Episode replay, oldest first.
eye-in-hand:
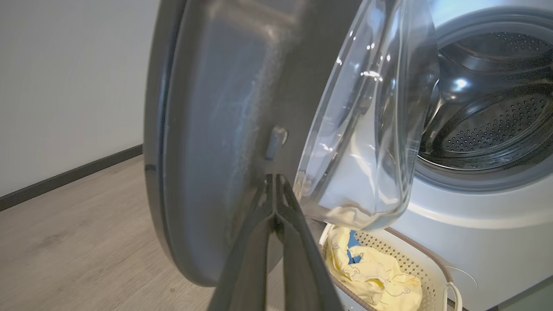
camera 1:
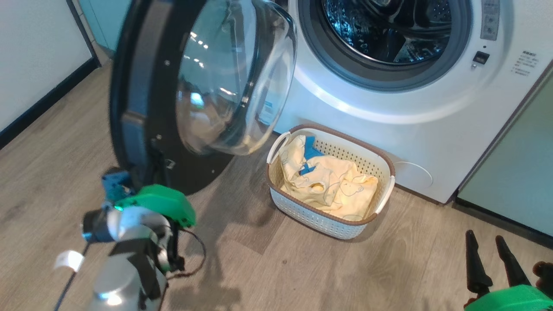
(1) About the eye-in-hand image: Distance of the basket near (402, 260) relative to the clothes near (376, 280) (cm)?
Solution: Roughly 15.3 cm in a straight line.
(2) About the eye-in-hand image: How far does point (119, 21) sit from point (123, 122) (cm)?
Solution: About 34.9 cm apart.
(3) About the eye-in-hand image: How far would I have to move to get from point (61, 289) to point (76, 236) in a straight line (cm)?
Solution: Straight line: 15.6 cm.
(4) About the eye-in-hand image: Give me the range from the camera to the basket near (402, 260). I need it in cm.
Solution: It's 55.3 cm away.
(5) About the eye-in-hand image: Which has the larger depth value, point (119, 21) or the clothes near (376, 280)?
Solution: Point (119, 21) is further away.
